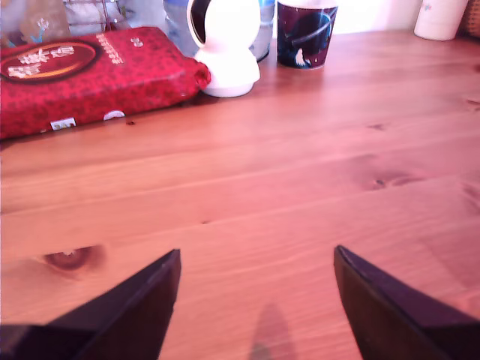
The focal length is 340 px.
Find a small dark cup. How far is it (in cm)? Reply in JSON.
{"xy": [305, 26], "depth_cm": 43.7}
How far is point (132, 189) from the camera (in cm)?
26.8
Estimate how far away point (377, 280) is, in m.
0.098
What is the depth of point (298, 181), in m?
0.277
